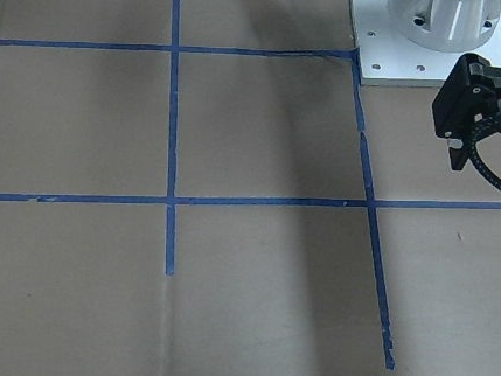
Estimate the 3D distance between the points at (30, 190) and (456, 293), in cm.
51.0
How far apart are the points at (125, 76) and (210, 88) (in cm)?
11.2
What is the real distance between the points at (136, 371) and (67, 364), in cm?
7.4
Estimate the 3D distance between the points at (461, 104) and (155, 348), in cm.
45.1
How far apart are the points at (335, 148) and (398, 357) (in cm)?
29.1
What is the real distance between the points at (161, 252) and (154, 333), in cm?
10.4
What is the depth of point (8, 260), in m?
0.923
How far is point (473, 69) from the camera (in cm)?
52.3
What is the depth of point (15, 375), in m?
0.857
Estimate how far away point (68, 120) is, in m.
1.028
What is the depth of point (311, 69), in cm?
108.8
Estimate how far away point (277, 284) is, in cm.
91.9
